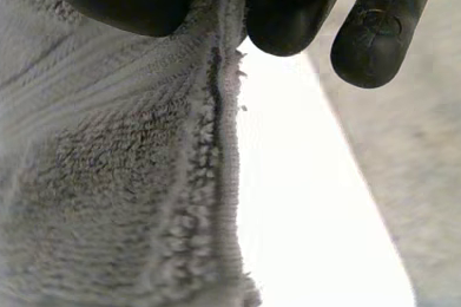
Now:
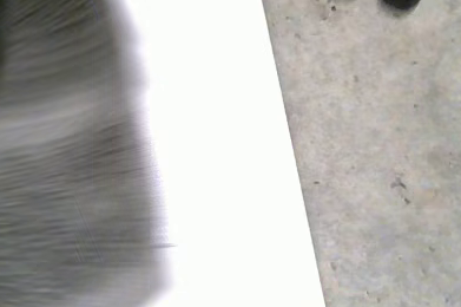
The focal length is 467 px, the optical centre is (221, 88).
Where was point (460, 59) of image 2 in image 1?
[441, 32]
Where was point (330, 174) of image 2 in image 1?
[367, 136]
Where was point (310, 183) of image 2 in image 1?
[355, 145]
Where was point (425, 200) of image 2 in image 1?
[440, 141]
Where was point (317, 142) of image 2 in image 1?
[354, 114]
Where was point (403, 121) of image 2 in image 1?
[411, 86]
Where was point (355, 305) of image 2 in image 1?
[409, 229]
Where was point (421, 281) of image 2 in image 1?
[452, 203]
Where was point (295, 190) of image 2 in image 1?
[344, 153]
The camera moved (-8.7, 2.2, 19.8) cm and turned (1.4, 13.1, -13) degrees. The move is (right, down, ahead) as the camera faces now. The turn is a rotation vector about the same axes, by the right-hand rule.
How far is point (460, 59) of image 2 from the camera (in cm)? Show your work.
Match in image 1: (441, 32)
Lens distortion: small
Corrected for the turn = (441, 32) rotated by (-1.4, -13.1, 13) degrees = (327, 83)
Disparity in x = 327 − 460 = -133 px
Pixels from centre = 327 − 221 = 106 px
Depth = (focal length × move right − pixels from centre × move ahead) ÷ disparity = (467 × (-8.7) − 106 × 19.8) ÷ (-133) = (-4062.9 − 2098.8) ÷ (-133) = -6161.7 ÷ (-133) = 46.3 cm
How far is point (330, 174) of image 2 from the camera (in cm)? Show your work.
Match in image 1: (367, 136)
Lens distortion: small
Corrected for the turn = (367, 136) rotated by (-1.4, -13.1, 13) degrees = (242, 164)
Disparity in x = 242 − 330 = -88 px
Pixels from centre = 242 − 221 = 21 px
Depth = (focal length × move right − pixels from centre × move ahead) ÷ disparity = (467 × (-8.7) − 21 × 19.8) ÷ (-88) = (-4062.9 − 415.8) ÷ (-88) = -4478.7 ÷ (-88) = 50.9 cm
